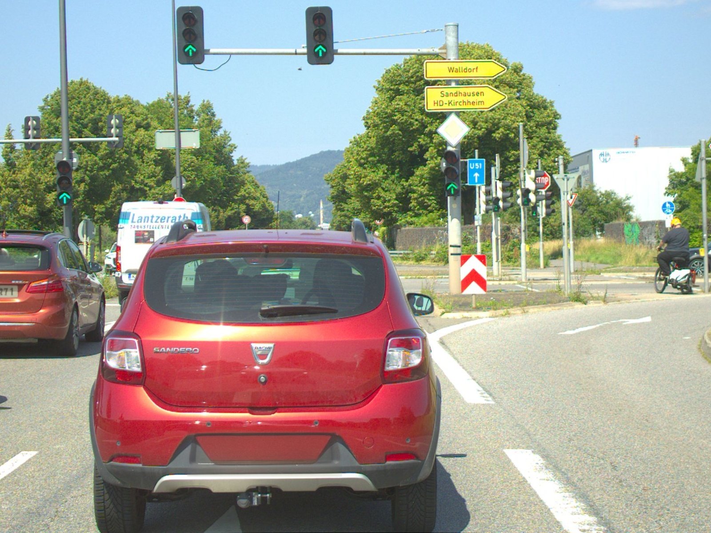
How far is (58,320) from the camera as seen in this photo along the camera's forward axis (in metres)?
18.4

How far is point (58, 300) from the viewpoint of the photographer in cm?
1846

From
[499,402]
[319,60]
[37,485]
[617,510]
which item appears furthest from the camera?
[319,60]

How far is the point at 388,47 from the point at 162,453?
3082 cm

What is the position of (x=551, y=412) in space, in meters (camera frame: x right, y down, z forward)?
(1.71, 1.26, 13.25)

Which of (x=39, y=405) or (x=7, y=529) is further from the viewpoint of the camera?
(x=39, y=405)

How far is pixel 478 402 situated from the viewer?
13.9 meters

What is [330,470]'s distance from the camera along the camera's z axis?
7058 mm

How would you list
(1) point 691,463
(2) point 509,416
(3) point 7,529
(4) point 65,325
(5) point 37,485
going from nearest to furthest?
1. (3) point 7,529
2. (5) point 37,485
3. (1) point 691,463
4. (2) point 509,416
5. (4) point 65,325

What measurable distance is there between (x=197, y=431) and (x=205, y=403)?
0.14 meters

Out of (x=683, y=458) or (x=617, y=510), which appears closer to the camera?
(x=617, y=510)

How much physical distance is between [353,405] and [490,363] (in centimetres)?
1117

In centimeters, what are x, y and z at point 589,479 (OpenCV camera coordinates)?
(147, 133, 959)

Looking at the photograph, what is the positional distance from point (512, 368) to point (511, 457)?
23.6 ft

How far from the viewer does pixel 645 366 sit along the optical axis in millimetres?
17936

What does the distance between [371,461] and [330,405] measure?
0.32m

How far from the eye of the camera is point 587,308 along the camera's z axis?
31031 millimetres

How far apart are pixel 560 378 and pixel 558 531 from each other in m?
8.51

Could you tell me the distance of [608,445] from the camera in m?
11.2

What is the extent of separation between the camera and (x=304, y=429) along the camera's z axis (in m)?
7.20

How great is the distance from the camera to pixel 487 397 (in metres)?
14.3

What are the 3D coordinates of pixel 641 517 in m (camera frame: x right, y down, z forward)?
(1.56, 1.37, 8.35)

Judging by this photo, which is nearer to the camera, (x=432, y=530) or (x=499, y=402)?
(x=432, y=530)
